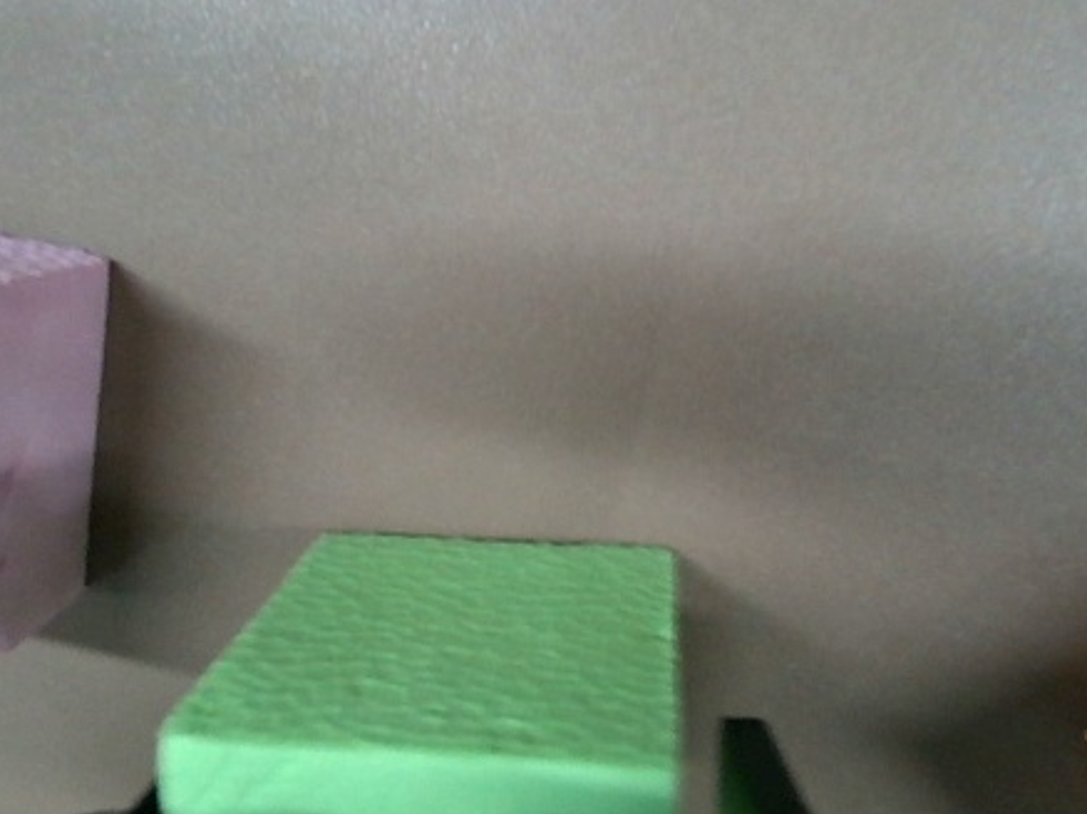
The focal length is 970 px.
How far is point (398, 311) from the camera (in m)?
0.154
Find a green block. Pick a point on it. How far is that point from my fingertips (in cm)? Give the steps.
Where the fingertips would meet: pixel (488, 781), depth: about 16.4 cm
Green block: pixel (430, 765), depth: about 10.9 cm
Ahead = object depth - fingertip depth = 10.9 - 16.4 = -5.5 cm
Right of the fingertips: about -0.3 cm
Down from the fingertips: about -2.3 cm
Total distance = sqrt(ahead^2 + right^2 + down^2) = sqrt((-5.5)^2 + (-0.3)^2 + (-2.3)^2) = 6.0 cm
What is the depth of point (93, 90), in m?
0.149
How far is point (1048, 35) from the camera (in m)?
0.136
